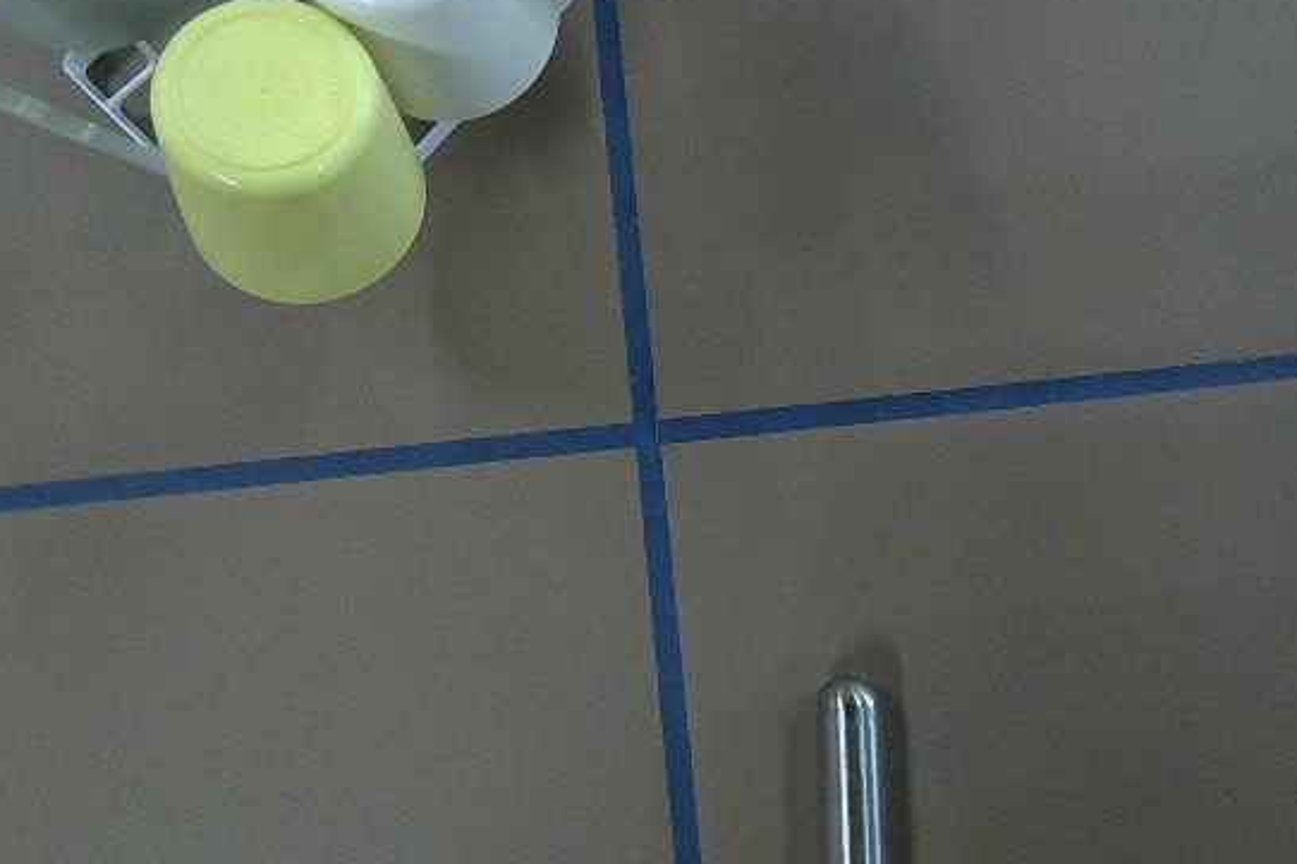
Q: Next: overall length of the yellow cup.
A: approx. 9.3 cm
